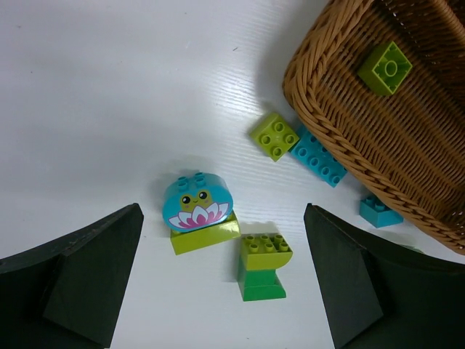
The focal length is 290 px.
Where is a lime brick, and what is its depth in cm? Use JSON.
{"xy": [275, 136], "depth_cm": 25.8}
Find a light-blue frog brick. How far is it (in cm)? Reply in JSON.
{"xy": [196, 202], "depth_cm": 25.0}
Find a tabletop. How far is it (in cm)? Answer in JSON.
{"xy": [108, 87], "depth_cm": 23.4}
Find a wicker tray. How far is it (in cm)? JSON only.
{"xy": [341, 116], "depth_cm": 27.5}
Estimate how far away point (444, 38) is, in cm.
22.7
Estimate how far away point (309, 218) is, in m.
0.144
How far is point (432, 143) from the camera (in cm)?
30.7
